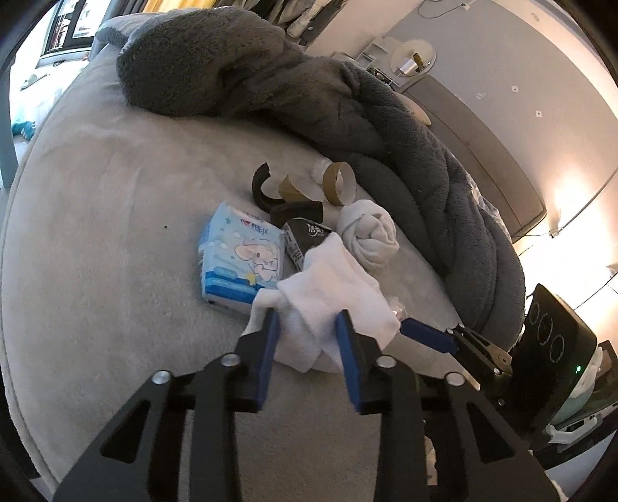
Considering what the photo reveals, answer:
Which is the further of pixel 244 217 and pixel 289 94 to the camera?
pixel 289 94

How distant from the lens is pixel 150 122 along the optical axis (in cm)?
16.7

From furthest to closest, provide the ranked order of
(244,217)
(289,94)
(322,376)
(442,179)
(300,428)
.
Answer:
(442,179) → (289,94) → (244,217) → (322,376) → (300,428)

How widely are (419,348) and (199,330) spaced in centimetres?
21.9

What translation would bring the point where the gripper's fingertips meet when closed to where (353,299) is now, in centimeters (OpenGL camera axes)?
(2.7, 1.0, -0.3)

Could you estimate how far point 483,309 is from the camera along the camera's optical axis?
1.015 feet

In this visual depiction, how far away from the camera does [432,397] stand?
6.2cm

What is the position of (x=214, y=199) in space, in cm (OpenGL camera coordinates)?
(-7.1, 4.4, -16.9)

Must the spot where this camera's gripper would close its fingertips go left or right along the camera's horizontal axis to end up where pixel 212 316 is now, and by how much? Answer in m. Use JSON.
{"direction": "left", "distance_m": 0.050}

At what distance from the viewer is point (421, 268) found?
0.36 meters

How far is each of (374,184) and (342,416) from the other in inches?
14.08

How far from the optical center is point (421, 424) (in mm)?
46

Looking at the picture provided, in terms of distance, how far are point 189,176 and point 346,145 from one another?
281mm

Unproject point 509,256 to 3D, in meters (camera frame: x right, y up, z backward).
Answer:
(0.377, 0.000, -0.324)

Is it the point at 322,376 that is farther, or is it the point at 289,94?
the point at 289,94

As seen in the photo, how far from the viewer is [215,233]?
0.437ft

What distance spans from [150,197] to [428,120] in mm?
1878

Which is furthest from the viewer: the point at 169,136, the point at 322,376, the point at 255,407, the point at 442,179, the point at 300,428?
the point at 442,179

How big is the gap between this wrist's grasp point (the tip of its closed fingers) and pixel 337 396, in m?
0.06

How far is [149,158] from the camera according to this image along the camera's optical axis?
14.7cm

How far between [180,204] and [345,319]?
0.427 ft

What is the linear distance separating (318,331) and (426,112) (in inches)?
78.44

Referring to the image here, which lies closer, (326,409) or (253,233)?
(326,409)

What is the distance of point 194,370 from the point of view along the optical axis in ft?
0.31

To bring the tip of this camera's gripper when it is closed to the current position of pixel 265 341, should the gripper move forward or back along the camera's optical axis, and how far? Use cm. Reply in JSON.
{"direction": "back", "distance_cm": 3.9}

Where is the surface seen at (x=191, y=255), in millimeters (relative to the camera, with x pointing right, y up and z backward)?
(-69, 1, -130)

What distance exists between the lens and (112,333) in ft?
0.26
